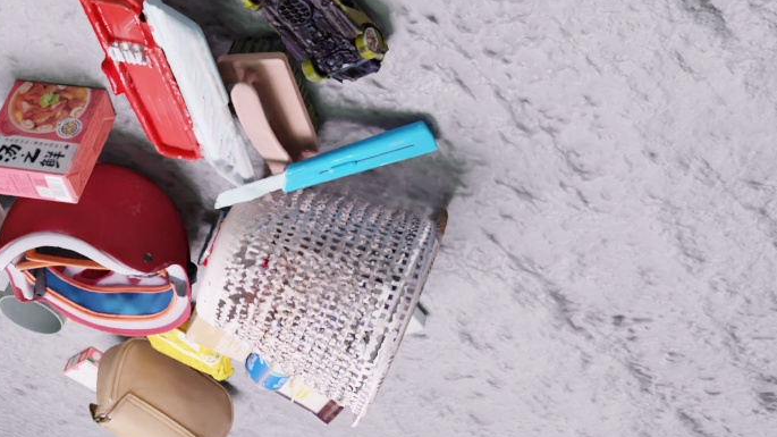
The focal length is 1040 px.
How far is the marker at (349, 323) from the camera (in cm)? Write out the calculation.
Opposite edges: (342, 279), (358, 358)
Physical size across the view ≈ 9.3 cm
Size in pixels = √((358 - 342)² + (358 - 279)²) = 81 px
Depth = focal length · physical size / size in pixels = 1040 · 9.3 / 81 = 119.4 cm
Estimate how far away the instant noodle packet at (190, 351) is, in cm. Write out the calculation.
Opposite edges: (151, 335), (232, 375)
Physical size across the view ≈ 11.6 cm
Size in pixels = √((232 - 151)² + (375 - 335)²) = 90 px
Depth = focal length · physical size / size in pixels = 1040 · 11.6 / 90 = 134.0 cm
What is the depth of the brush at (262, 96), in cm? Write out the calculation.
Opposite edges: (244, 37), (293, 163)
Physical size across the view ≈ 12.0 cm
Size in pixels = √((293 - 244)² + (163 - 37)²) = 135 px
Depth = focal length · physical size / size in pixels = 1040 · 12.0 / 135 = 92.4 cm
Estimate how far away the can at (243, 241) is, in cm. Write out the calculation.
Opposite edges: (283, 198), (197, 293)
Physical size across the view ≈ 13.9 cm
Size in pixels = √((283 - 197)² + (293 - 198)²) = 128 px
Depth = focal length · physical size / size in pixels = 1040 · 13.9 / 128 = 112.9 cm
